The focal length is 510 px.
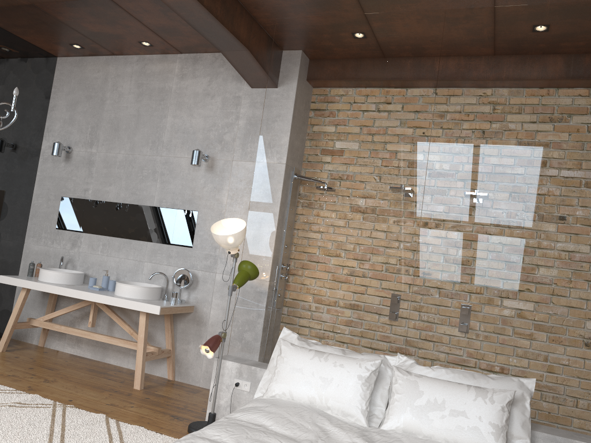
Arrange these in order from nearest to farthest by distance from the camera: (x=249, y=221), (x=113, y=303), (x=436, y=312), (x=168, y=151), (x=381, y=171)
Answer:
(x=436, y=312), (x=381, y=171), (x=249, y=221), (x=113, y=303), (x=168, y=151)

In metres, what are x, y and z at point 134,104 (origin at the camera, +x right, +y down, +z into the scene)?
(-1.78, -1.30, 5.66)

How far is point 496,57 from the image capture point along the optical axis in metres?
3.69

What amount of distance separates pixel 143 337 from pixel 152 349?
25cm

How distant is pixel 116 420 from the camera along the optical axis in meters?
3.70

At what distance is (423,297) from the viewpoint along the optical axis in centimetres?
367

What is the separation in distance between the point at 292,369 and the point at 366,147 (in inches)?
69.1

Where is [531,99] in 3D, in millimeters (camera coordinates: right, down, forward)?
(1650, -852, 3573)

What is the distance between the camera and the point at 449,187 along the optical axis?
3700mm

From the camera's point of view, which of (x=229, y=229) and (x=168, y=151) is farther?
(x=168, y=151)

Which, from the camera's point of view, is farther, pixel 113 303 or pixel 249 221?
pixel 113 303

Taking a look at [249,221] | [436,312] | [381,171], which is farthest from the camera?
[249,221]

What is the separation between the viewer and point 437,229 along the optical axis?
3696mm

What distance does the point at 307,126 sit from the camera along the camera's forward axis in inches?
164

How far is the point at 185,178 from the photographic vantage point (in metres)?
5.29

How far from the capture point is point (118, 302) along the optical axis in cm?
471

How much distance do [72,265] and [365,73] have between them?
12.6ft

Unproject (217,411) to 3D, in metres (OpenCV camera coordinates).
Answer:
(-0.59, 1.46, 3.92)

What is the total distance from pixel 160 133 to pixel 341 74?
7.51 ft

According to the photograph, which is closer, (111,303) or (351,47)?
(351,47)

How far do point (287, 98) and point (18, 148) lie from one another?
11.3ft

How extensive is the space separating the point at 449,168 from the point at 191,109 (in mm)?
2872

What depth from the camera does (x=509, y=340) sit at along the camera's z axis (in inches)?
135
